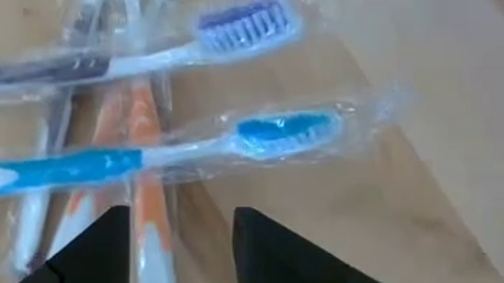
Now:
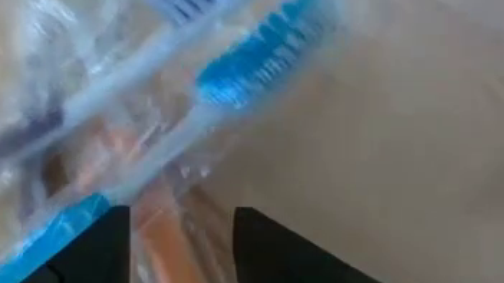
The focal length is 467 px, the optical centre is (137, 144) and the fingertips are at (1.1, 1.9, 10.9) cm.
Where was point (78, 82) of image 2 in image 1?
[122, 48]
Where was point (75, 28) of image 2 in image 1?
[131, 5]
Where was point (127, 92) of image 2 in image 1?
[156, 73]
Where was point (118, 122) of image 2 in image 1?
[141, 87]
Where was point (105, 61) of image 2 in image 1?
[147, 41]
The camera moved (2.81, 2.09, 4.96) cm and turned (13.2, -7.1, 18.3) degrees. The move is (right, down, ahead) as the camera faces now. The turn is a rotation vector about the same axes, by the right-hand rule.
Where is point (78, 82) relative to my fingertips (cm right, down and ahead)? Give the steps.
Match in image 1: (122, 48)
Lens distortion: small
Without the rotation = (122, 48) rotated by (-13.2, 7.1, -18.3) degrees = (167, 155)
Parallax in x = 167 − 78 = 89 px
Pixels from centre = 167 − 137 = 30 px
Depth = (focal length × move right − pixels from centre × move ahead) ÷ parallax = (467 × 2.81 − 30 × 4.96) ÷ 89 = (1312.27 − 148.8) ÷ 89 = 1163.47 ÷ 89 = 13.1 cm
Right of the camera = (x − centre x) × depth ÷ focal length = (78 − 137) × 13.1 ÷ 467 = -1.7 cm
Down from the camera = (y − centre y) × depth ÷ focal length = (82 − 144) × 13.1 ÷ 467 = -1.7 cm
From the fingertips = (right, down, depth) − fingertips = (-1.7, -1.7, 13.1) − (1.1, 1.9, 10.9) = (-2.8, -3.6, 2.2) cm
Between the fingers? no
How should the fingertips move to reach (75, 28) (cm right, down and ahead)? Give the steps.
Match in image 1: (131, 5)
Lens distortion: small
Without the rotation = (131, 5) rotated by (-13.2, 7.1, -18.3) degrees = (162, 114)
Parallax in x = 162 − 75 = 87 px
Pixels from centre = 162 − 137 = 25 px
Depth = (focal length × move right − pixels from centre × move ahead) ÷ parallax = (467 × 2.81 − 25 × 4.96) ÷ 87 = (1312.27 − 124) ÷ 87 = 1188.27 ÷ 87 = 13.7 cm
Right of the camera = (x − centre x) × depth ÷ focal length = (75 − 137) × 13.7 ÷ 467 = -1.8 cm
Down from the camera = (y − centre y) × depth ÷ focal length = (28 − 144) × 13.7 ÷ 467 = -3.4 cm
From the fingertips = (right, down, depth) − fingertips = (-1.8, -3.4, 13.7) − (1.1, 1.9, 10.9) = (-2.9, -5.3, 2.8) cm
Between the fingers? no
